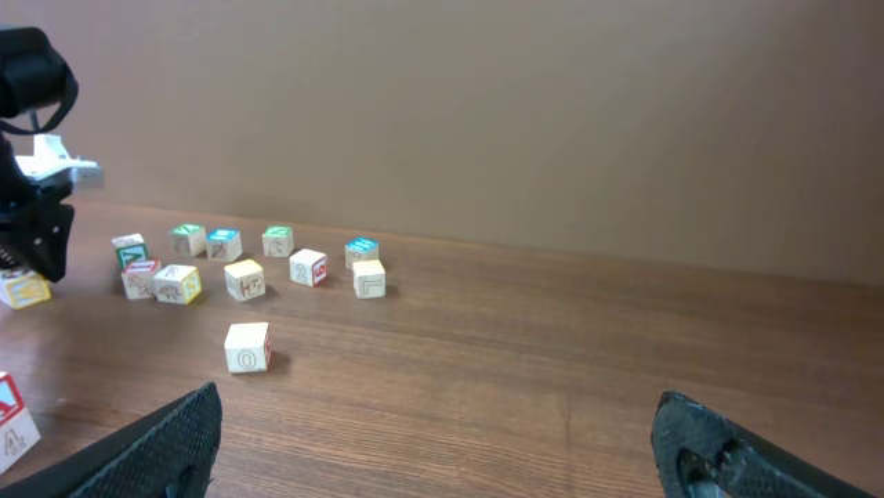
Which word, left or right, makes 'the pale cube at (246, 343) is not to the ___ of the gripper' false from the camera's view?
left

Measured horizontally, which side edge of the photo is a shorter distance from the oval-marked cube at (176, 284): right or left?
left

